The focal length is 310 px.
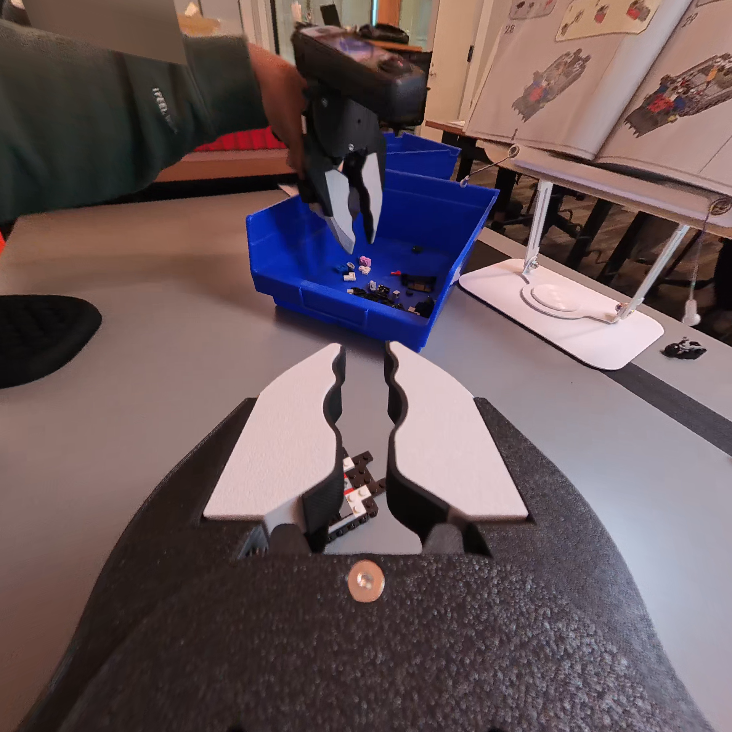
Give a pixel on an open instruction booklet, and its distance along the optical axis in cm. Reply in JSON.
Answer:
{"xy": [594, 79], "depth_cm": 26.8}

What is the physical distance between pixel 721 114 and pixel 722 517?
0.940ft

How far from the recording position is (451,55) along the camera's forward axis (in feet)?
13.553

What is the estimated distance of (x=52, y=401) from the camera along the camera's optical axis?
0.256 m

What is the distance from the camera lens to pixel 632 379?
0.320 meters

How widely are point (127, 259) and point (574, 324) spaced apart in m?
0.608

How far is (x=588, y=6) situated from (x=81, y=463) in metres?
0.558

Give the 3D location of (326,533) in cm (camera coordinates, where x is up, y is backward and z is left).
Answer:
(-10.4, -19.1, 2.4)

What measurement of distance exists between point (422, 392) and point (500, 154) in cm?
39.8

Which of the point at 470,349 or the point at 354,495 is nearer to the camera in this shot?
the point at 354,495

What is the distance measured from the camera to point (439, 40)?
4.177 meters

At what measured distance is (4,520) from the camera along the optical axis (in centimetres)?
19.2

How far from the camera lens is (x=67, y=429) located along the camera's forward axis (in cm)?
23.9

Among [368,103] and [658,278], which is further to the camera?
[658,278]

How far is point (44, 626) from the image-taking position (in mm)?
158

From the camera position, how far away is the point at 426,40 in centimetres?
433.0

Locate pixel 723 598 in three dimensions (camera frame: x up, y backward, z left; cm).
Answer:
(-14.0, -18.5, -21.6)

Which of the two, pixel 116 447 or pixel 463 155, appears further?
pixel 463 155

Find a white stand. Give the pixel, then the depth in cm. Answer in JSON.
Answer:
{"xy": [562, 309], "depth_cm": 39.2}
